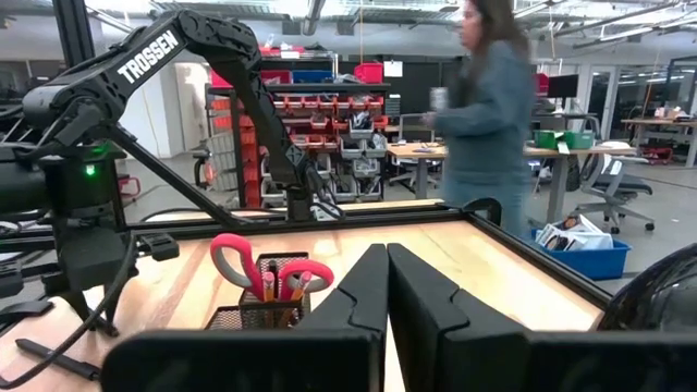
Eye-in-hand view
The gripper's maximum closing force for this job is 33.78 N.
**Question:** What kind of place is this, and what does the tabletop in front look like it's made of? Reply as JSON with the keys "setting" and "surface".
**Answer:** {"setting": "robotics lab or workshop", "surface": "light wood"}

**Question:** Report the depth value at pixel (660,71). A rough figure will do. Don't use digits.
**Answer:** Four hundred fifty-eight centimetres

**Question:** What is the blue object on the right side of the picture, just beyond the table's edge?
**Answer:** A blue bin with items in it

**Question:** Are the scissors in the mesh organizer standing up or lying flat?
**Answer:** They are standing upright with their handles at the top.

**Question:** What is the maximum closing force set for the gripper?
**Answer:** 33.78 N

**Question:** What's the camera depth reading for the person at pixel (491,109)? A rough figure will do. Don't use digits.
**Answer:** One hundred ten centimetres

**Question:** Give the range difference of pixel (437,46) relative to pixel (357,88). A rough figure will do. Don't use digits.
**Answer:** Two hundred sixty-one centimetres

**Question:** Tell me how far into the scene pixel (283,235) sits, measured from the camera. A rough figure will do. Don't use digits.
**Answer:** Seventy centimetres

